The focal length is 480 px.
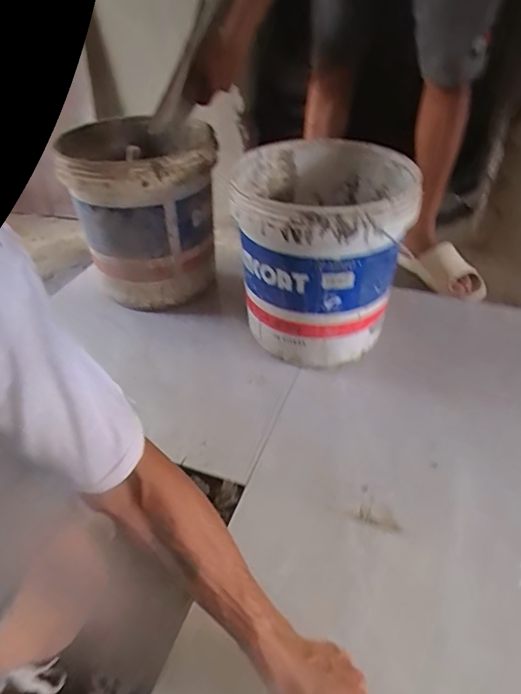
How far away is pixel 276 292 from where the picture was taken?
80.8 centimetres

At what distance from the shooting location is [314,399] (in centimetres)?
85.0

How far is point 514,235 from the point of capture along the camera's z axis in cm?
135.3

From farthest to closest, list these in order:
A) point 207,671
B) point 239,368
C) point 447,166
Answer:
point 447,166 > point 239,368 > point 207,671

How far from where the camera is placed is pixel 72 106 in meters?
1.29

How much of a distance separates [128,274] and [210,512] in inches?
27.11

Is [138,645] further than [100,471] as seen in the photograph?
Yes

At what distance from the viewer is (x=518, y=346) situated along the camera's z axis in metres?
0.94

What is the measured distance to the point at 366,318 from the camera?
0.84 meters

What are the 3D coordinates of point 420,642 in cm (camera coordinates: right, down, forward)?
(18.6, 34.5, 56.3)

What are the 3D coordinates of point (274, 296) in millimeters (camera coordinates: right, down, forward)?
(24, -85, 815)

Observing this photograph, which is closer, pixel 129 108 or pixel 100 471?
pixel 100 471

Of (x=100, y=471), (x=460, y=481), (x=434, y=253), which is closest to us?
(x=100, y=471)

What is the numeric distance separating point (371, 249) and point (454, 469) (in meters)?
0.39

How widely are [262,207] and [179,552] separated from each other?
1.621 feet

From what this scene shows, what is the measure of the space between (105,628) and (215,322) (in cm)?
64.1

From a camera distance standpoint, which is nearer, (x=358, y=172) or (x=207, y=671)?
(x=207, y=671)

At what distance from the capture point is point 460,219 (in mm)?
1562

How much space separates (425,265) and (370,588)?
84.4 centimetres

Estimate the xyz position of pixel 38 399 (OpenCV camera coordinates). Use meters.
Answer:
(-0.137, 0.032, 0.296)

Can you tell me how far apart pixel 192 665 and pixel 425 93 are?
1.14 m

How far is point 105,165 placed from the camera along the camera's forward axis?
0.83 m

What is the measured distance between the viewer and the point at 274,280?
2.600 ft
